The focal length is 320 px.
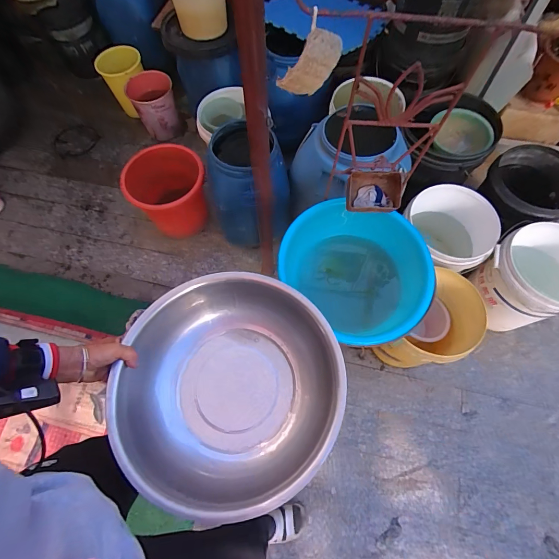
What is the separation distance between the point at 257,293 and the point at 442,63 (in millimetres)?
1357

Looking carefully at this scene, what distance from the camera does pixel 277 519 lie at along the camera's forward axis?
1.017 m

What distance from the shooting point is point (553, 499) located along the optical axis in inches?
41.08

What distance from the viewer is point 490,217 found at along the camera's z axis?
3.874ft

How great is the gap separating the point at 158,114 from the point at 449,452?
6.255ft

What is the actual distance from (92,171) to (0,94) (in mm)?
479

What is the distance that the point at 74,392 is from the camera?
115.9 cm

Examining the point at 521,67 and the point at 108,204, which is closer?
the point at 521,67

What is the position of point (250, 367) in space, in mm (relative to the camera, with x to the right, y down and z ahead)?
(-58, 177, 648)

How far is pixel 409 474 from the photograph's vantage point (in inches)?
42.97

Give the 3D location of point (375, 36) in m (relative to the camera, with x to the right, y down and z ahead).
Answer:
(0.397, -1.002, 1.332)

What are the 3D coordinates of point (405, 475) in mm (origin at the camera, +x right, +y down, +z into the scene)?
(428, 662, 1091)

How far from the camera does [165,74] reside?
161.3cm

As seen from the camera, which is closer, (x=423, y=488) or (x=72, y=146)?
(x=423, y=488)

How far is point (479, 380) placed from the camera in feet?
3.951

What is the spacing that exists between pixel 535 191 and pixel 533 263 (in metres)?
0.318

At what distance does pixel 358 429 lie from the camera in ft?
3.770

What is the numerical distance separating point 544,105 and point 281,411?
155.8cm

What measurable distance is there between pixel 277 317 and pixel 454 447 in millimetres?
936

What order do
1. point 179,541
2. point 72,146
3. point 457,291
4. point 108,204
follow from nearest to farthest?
point 179,541, point 457,291, point 108,204, point 72,146

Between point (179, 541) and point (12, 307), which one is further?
point (12, 307)

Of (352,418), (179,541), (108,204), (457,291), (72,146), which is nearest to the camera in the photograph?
(179,541)

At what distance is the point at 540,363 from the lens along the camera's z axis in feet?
3.994
